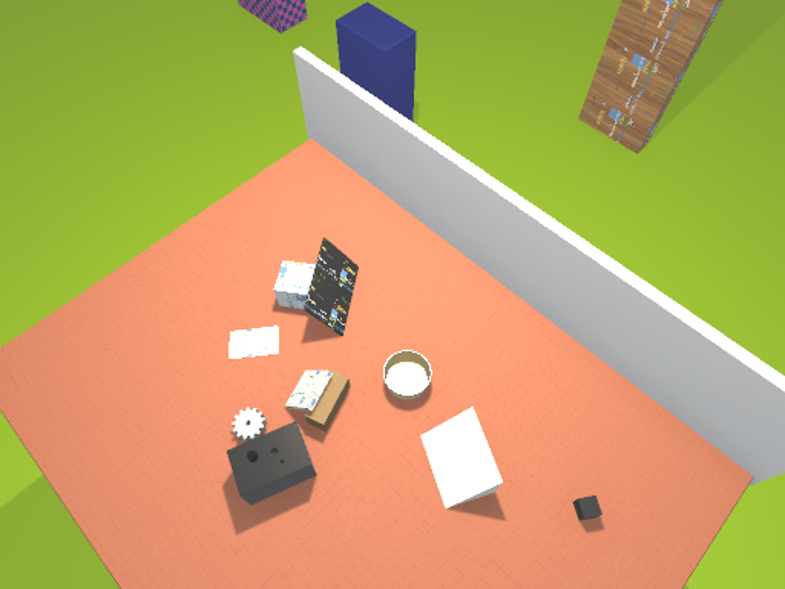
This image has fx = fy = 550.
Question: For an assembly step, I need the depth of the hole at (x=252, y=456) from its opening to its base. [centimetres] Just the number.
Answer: 3.3

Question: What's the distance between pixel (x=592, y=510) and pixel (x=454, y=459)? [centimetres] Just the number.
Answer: 20.9

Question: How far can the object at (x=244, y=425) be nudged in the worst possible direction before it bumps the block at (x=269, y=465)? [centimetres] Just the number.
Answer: 2.0

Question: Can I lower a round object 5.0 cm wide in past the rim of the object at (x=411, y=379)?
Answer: Yes.

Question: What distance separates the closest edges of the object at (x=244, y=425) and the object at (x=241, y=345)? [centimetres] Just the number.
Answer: 9.8

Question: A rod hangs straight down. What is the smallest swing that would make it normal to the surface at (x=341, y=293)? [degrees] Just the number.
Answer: 55

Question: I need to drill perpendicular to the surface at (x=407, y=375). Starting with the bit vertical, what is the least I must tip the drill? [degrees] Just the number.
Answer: 0

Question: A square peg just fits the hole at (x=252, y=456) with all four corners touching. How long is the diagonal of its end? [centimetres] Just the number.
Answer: 1.8

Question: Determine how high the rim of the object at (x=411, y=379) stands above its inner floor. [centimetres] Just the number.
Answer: 3.0

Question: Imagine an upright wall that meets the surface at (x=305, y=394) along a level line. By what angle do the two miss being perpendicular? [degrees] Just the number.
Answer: 44

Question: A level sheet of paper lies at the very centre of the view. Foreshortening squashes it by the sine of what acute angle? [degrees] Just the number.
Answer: 59

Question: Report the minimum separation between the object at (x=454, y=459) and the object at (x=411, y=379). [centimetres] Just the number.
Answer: 5.9

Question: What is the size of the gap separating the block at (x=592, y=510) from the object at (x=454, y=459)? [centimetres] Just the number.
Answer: 11.7

